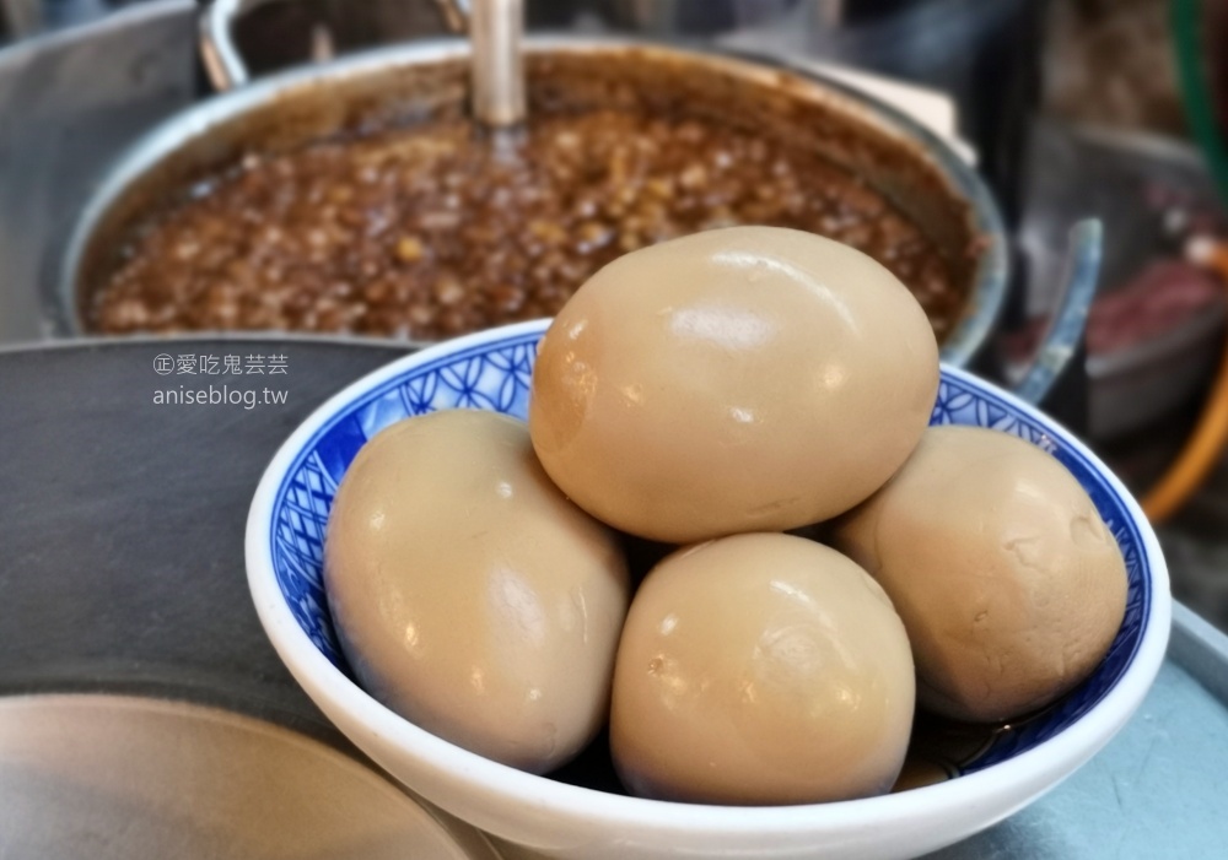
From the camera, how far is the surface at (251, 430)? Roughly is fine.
35 centimetres

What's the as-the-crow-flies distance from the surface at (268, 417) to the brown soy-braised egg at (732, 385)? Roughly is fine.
12 centimetres

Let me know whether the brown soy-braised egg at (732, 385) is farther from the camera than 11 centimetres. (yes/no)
yes

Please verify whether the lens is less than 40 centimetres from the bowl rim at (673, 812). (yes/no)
yes

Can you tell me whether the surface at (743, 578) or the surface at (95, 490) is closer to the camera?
the surface at (743, 578)

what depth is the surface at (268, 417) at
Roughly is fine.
35 centimetres

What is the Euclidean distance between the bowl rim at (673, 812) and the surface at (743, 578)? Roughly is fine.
4 centimetres

